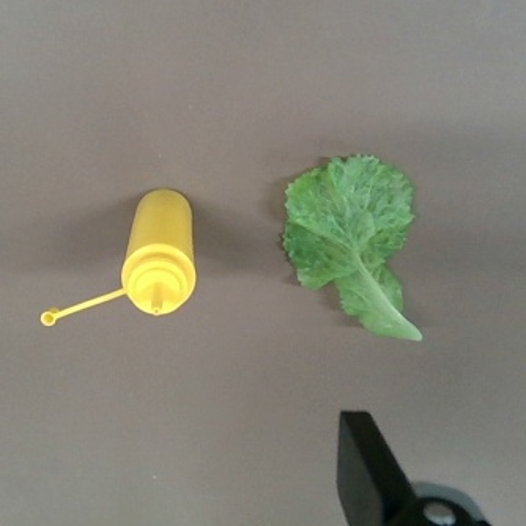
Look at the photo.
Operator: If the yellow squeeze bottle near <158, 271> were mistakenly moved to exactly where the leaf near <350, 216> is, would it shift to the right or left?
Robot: Right.
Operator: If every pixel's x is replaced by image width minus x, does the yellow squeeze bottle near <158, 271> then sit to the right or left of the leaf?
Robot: Right.
